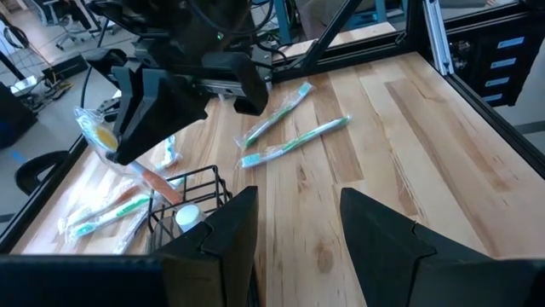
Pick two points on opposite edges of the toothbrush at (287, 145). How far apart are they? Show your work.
True size ≈ 19.0 cm
Endpoints: (240, 165), (349, 120)
Apparent size = √((349 − 240)² + (165 − 120)²) = 118 px
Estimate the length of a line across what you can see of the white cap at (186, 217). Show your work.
True size ≈ 2.2 cm
Endpoints: (177, 224), (199, 209)
Apparent size = √((199 − 177)² + (224 − 209)²) = 27 px
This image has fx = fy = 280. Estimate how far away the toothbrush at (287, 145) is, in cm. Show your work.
Distance = focal length × true size ÷ apparent size = 280 × 19.0 ÷ 118 = 45.1 cm
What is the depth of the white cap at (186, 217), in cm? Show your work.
Distance = focal length × true size ÷ apparent size = 280 × 2.2 ÷ 27 = 22.8 cm
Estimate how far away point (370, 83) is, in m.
0.513
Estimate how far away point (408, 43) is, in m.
0.547
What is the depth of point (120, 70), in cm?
23.0
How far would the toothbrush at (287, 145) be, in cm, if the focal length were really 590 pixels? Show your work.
Distance = focal length × true size ÷ apparent size = 590 × 19.0 ÷ 118 = 95.0 cm
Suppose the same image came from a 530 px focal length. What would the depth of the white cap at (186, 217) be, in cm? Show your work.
Distance = focal length × true size ÷ apparent size = 530 × 2.2 ÷ 27 = 43.2 cm
